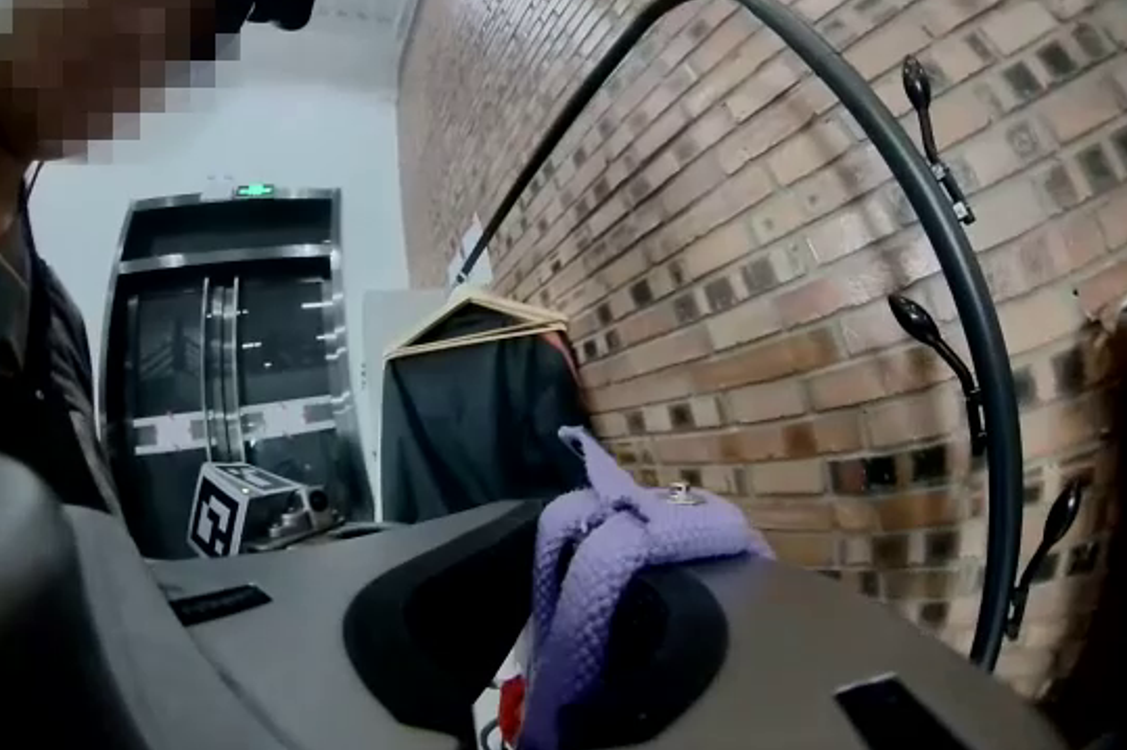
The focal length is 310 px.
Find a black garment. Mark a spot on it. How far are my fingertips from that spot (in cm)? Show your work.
Where the fingertips would meet: at (530, 483), depth ≈ 10.7 cm
Black garment: at (467, 414), depth ≈ 68.8 cm
Ahead = object depth - fingertip depth = 68.8 - 10.7 = 58.1 cm
Right of the fingertips ≈ -17.9 cm
Down from the fingertips ≈ 12.7 cm
Total distance = sqrt(ahead^2 + right^2 + down^2) = sqrt(58.1^2 + (-17.9)^2 + 12.7^2) = 62.1 cm
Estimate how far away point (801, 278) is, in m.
0.364
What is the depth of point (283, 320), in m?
2.034
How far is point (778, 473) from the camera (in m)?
0.400
